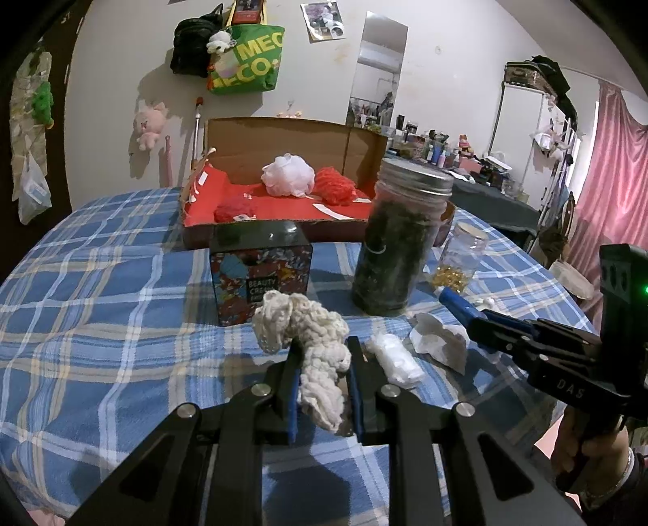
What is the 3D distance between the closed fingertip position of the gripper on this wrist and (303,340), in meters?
0.031

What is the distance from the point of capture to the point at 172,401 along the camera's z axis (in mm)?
115

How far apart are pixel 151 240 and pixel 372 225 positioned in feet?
0.852

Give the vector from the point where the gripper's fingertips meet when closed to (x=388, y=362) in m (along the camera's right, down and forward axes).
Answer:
(0.042, 0.019, 0.024)

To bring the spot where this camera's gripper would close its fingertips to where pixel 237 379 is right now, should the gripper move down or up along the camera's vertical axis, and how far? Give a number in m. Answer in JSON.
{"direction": "down", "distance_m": 0.028}

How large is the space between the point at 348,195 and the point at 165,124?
1.207 metres

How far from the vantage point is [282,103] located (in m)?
1.056

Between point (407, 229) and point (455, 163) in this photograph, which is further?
point (455, 163)

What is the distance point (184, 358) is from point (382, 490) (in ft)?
0.481

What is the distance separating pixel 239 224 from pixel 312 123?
1.188 feet

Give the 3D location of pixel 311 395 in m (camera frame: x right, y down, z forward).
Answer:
(-0.005, 0.041, 0.082)

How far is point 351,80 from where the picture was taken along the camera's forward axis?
105.6 cm

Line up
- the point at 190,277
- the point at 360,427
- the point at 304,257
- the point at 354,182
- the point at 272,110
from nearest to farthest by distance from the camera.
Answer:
the point at 360,427
the point at 304,257
the point at 190,277
the point at 354,182
the point at 272,110

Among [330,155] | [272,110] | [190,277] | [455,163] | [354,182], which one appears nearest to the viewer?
[190,277]

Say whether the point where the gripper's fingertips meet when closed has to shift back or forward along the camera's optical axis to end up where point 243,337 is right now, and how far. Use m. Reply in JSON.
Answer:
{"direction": "forward", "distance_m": 0.036}

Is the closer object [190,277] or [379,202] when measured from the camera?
[379,202]

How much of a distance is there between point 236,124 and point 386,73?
4.479 m

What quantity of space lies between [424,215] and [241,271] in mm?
129

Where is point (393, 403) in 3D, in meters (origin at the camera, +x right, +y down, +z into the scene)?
(0.022, 0.040, 0.071)

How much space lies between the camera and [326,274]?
0.247 metres

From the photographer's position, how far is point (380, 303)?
205mm

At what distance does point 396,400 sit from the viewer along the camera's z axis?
0.073m

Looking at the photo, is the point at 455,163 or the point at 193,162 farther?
the point at 455,163

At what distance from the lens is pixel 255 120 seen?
1.234ft

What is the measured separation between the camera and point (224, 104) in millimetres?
958

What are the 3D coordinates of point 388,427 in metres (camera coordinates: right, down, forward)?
(0.020, 0.046, 0.066)

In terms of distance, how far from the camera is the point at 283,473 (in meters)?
0.101
